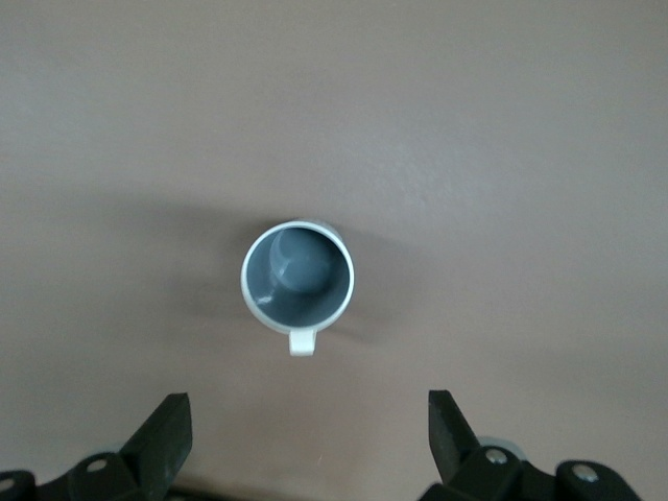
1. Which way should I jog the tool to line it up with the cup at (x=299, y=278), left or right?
Left
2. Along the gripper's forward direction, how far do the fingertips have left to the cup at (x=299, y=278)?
~21.6 centimeters
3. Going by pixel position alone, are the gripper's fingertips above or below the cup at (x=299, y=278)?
Below
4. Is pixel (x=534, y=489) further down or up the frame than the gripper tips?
Down
